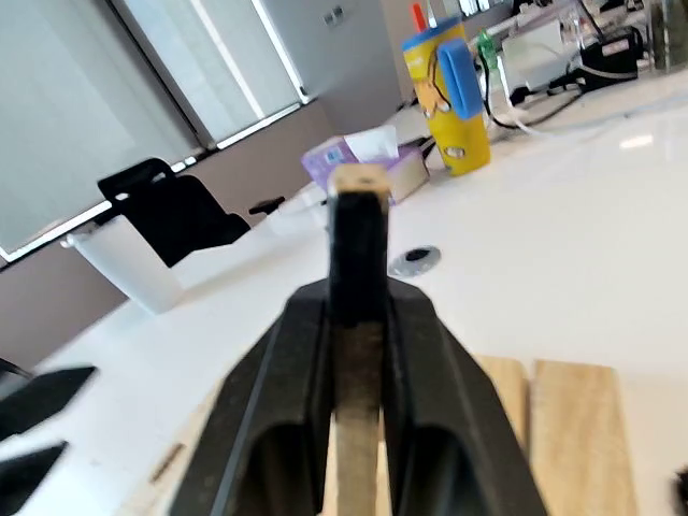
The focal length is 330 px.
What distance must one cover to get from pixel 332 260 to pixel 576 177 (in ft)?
1.27

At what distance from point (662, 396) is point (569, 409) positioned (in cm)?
5.0

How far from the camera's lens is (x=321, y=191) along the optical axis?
2.745 feet

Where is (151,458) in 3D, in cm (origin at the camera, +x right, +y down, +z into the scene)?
(-16.7, 15.5, 27.4)

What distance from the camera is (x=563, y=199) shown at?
328 mm

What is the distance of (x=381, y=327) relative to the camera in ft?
0.24

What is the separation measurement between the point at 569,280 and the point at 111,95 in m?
2.08

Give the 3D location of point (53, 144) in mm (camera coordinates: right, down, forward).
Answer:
(-1290, -561, 1409)

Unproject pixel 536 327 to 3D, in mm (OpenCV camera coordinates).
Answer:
(125, 36, 218)

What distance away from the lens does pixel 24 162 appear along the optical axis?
1335 millimetres

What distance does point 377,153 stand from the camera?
54.4cm

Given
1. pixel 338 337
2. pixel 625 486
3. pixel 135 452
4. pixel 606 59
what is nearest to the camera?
pixel 338 337

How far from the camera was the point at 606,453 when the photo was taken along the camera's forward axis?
13.1 cm

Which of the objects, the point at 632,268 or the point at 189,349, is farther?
the point at 189,349

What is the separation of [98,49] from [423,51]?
1.88m

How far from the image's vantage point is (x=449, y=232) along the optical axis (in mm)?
372

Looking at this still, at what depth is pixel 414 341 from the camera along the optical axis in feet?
0.22

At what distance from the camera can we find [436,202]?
0.46 m

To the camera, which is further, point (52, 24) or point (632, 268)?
point (52, 24)

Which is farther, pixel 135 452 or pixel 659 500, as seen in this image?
pixel 135 452

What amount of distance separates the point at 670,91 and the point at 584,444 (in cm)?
53.3

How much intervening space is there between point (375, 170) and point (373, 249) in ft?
0.06

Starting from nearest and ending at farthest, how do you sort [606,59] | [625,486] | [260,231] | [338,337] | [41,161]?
1. [338,337]
2. [625,486]
3. [606,59]
4. [260,231]
5. [41,161]
